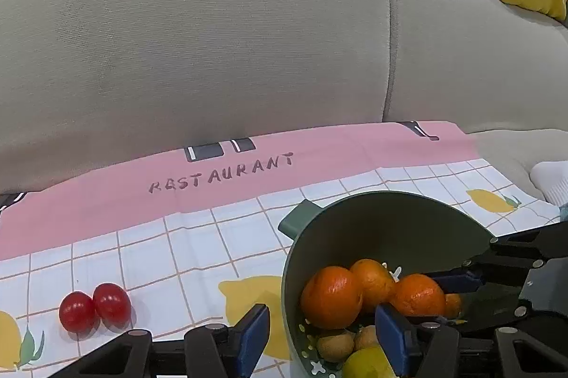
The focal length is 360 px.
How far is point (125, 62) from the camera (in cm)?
32.6
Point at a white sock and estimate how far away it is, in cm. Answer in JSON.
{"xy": [555, 179], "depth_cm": 49.2}
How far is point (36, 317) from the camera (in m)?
0.22
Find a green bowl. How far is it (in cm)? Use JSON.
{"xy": [413, 232], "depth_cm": 29.6}
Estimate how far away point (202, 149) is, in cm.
40.6
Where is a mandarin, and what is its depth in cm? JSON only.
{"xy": [332, 296], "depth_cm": 23.8}
